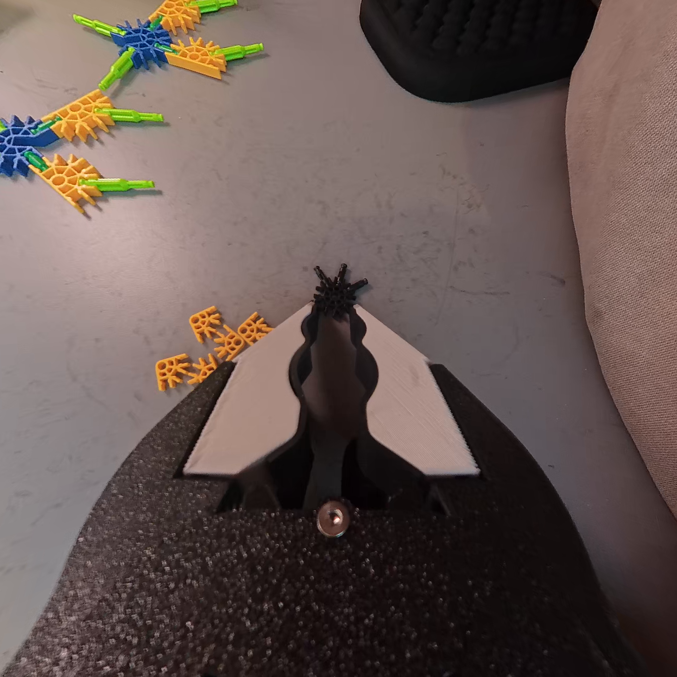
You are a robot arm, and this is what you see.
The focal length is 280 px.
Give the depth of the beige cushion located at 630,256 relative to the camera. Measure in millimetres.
144 millimetres.

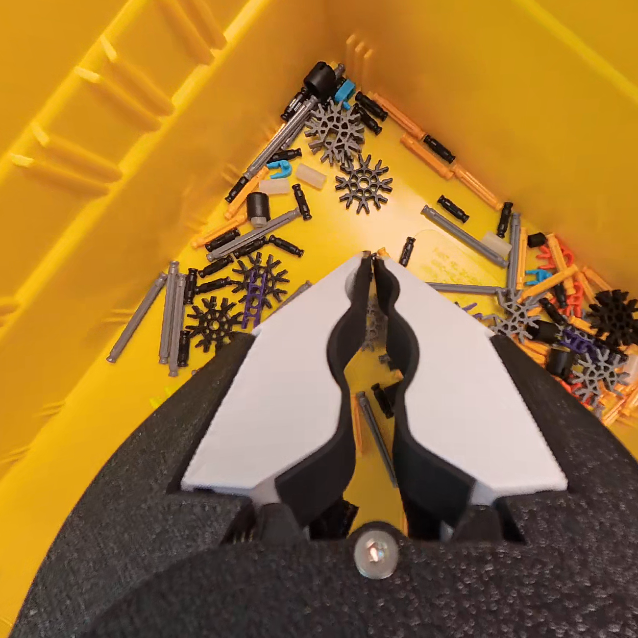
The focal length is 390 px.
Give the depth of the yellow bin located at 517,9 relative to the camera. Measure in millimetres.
79 millimetres.

